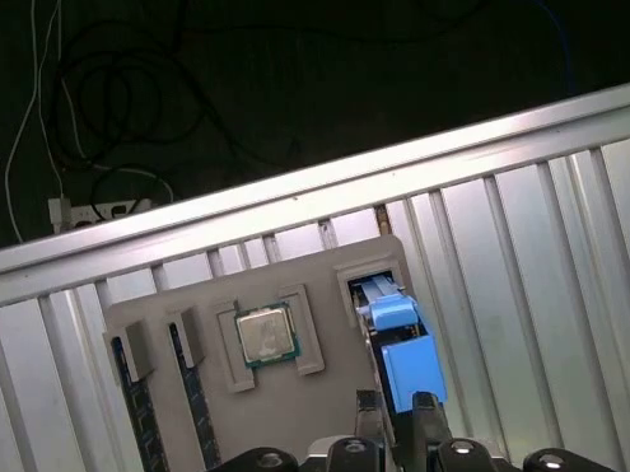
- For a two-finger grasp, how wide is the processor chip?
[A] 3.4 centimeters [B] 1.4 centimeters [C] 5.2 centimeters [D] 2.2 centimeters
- A
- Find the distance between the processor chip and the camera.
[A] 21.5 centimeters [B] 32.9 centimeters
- B
